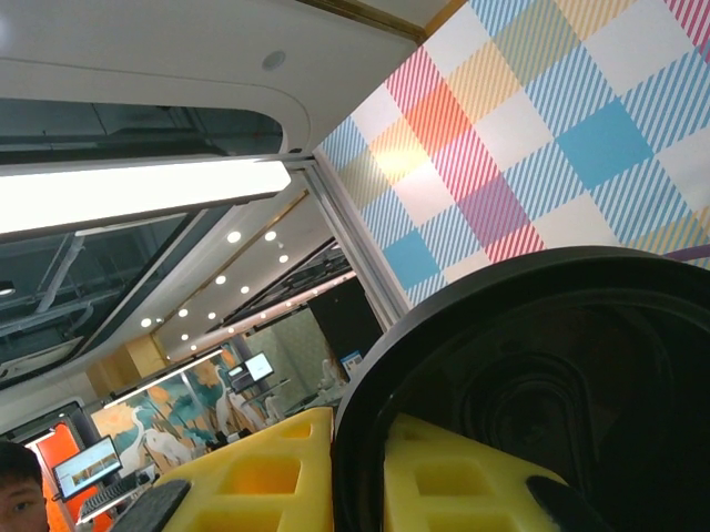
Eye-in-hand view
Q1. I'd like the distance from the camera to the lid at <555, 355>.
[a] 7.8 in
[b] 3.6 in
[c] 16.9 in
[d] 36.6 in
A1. [b] 3.6 in

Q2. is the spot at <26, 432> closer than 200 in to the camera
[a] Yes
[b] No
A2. [a] Yes

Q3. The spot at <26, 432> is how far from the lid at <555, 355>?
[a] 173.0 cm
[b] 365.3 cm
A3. [b] 365.3 cm

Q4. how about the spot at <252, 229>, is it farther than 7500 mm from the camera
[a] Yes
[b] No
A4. [b] No

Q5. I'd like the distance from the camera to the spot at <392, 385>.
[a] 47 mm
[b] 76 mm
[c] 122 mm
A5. [b] 76 mm

